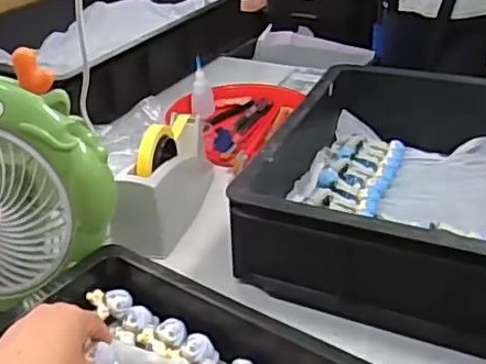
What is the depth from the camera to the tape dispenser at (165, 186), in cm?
81.9
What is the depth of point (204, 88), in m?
1.069
